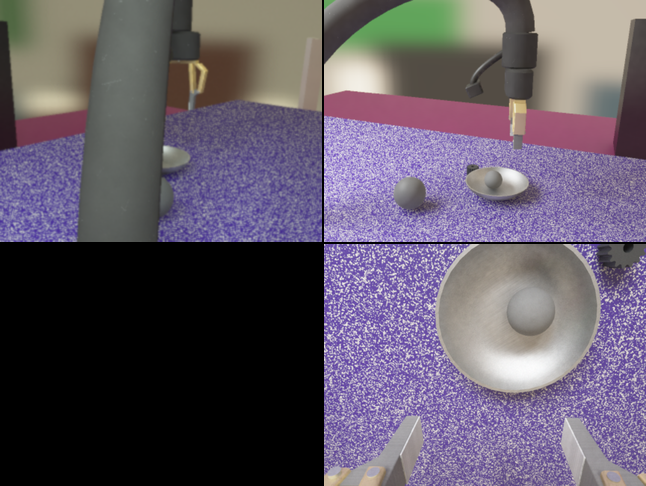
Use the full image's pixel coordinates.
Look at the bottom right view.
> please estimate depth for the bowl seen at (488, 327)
23.4 centimeters.
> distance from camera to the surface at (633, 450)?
29.6 centimeters.
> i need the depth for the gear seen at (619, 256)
18.5 centimeters.
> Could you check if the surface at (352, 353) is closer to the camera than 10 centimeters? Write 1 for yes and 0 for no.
0
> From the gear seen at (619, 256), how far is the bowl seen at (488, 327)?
12.7 centimeters.
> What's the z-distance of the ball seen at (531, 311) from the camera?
18.4 centimeters.
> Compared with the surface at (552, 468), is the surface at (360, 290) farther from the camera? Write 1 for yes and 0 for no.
0
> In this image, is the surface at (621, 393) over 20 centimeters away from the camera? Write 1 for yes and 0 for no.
1
